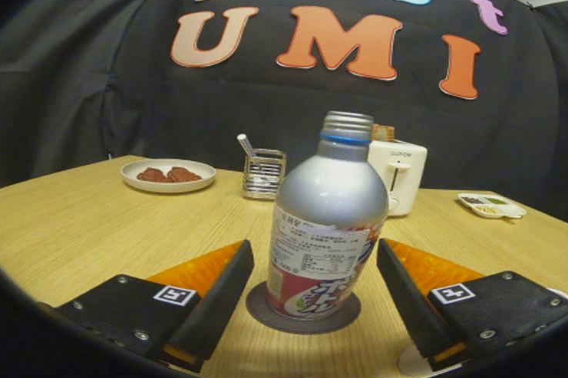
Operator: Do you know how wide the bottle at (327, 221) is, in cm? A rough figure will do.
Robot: Just about 7 centimetres.
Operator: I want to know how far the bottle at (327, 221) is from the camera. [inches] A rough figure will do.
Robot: The bottle at (327, 221) sits about 5 inches away.
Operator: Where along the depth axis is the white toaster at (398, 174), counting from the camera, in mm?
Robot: That's 416 millimetres.
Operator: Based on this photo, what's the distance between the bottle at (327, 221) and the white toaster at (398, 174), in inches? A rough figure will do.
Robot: 13 inches or so.
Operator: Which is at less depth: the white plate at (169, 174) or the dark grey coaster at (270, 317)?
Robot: That's the dark grey coaster.
